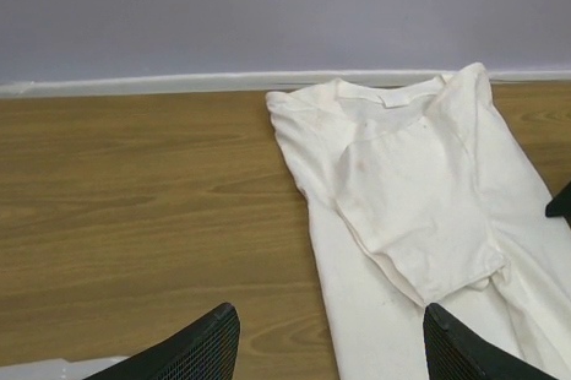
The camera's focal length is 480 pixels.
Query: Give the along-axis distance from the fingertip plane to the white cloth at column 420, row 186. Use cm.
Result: 29.9 cm
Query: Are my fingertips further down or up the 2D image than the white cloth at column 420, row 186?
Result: Down
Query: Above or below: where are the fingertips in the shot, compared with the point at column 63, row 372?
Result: Above
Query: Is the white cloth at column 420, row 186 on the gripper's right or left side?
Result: Right
